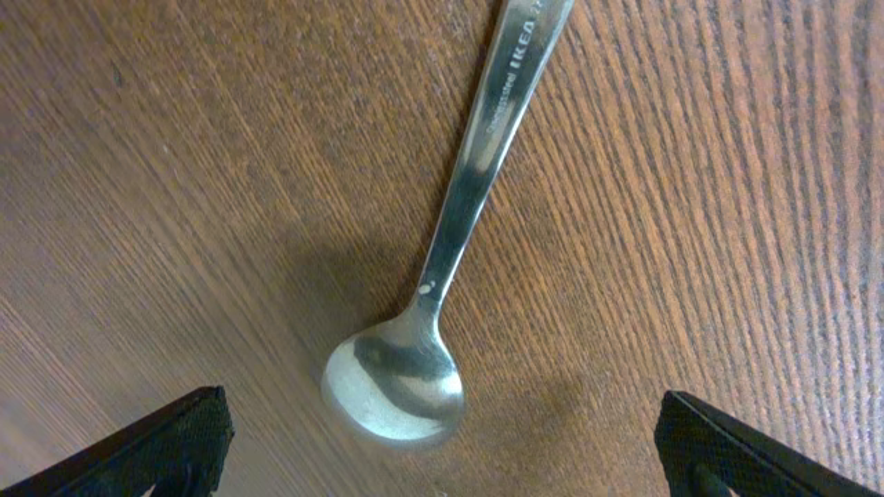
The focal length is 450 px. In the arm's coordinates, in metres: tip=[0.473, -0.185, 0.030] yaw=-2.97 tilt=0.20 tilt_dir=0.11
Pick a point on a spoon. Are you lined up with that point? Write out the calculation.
Spoon: at (391, 378)
Going straight down, the gripper lands at: (462, 320)
Gap right in the picture ≈ -0.022 m
Gap up in the picture ≈ -0.023 m
Picture right, in the arm's axes = (cos(yaw), sin(yaw)) = (cos(-2.97), sin(-2.97)) = (-0.985, -0.171)
Picture up, in the arm's axes = (-sin(yaw), cos(yaw)) = (0.171, -0.985)
Move = gap right * picture right + gap up * picture up = -0.022 * (-0.985, -0.171) + (-0.023) * (0.171, -0.985) = (0.018, 0.026) m
Target = tip + move = (0.473, -0.185) + (0.018, 0.026) = (0.491, -0.159) m
Distance to move = sqrt(0.018^2 + 0.026^2) = 0.032 m
Lined up (within 0.02 m)? 0.032 >= 0.02, so no
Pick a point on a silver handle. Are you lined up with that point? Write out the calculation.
Silver handle: at (532, 20)
Going straight down, the gripper lands at: (462, 320)
Gap right in the picture ≈ 0.012 m
Gap up in the picture ≈ 0.076 m
Picture right, in the arm's axes = (cos(yaw), sin(yaw)) = (cos(-2.97), sin(-2.97)) = (-0.985, -0.171)
Picture up, in the arm's axes = (-sin(yaw), cos(yaw)) = (0.171, -0.985)
Move = gap right * picture right + gap up * picture up = 0.012 * (-0.985, -0.171) + 0.076 * (0.171, -0.985) = (0.001, -0.077) m
Target = tip + move = (0.473, -0.185) + (0.001, -0.077) = (0.474, -0.262) m
Distance to move = sqrt(0.001^2 + (-0.077)^2) = 0.077 m
Lined up (within 0.02 m)? 0.077 >= 0.02, so no
